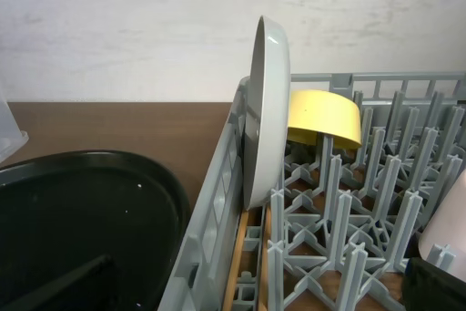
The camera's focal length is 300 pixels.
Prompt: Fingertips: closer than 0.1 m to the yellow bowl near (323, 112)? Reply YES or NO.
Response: NO

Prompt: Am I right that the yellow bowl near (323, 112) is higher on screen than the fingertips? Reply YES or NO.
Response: YES

